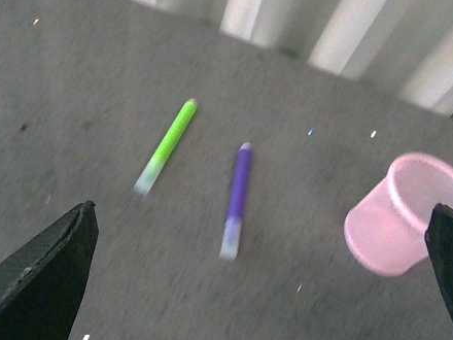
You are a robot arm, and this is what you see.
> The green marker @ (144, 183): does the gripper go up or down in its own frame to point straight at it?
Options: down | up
down
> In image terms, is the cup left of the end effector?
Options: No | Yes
No
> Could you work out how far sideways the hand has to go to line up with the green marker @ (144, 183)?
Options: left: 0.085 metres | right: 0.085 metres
left: 0.085 metres
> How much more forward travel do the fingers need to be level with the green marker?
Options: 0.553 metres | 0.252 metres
0.252 metres
